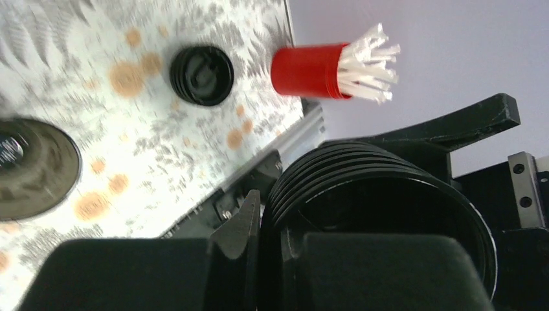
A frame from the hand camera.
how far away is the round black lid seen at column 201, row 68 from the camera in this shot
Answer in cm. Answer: Approximately 40.4 centimetres.
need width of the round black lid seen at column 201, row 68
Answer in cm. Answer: Approximately 9.3 centimetres.
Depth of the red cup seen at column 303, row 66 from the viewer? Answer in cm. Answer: Approximately 53.8 centimetres.
